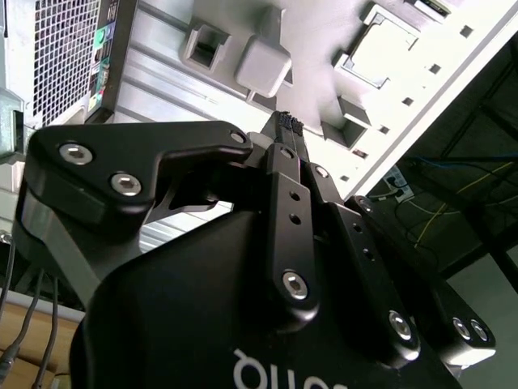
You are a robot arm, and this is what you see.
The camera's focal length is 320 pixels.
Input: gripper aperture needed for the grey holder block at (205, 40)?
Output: 36 mm
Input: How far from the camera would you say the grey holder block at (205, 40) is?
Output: 307 mm
